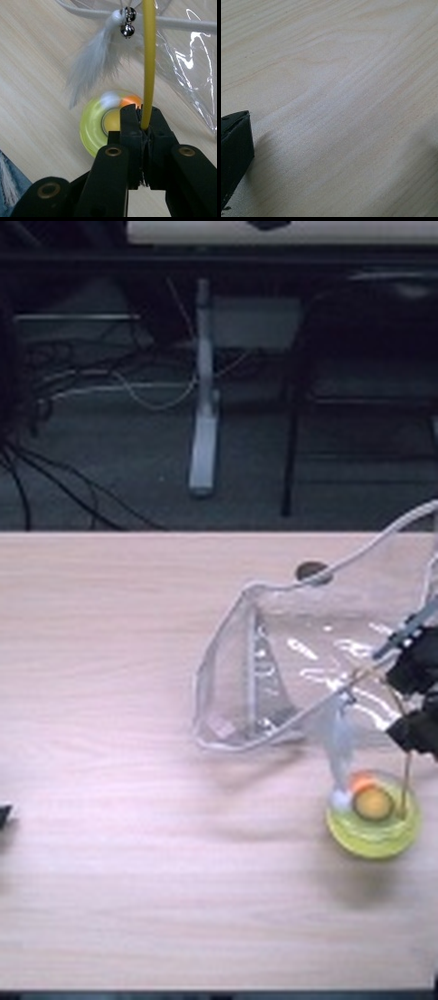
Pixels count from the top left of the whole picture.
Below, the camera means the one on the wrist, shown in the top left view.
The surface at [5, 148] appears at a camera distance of twenty-nine centimetres.
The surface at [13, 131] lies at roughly twenty-nine centimetres from the camera.
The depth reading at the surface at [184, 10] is thirty centimetres.
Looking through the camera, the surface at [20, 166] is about twenty-nine centimetres away.
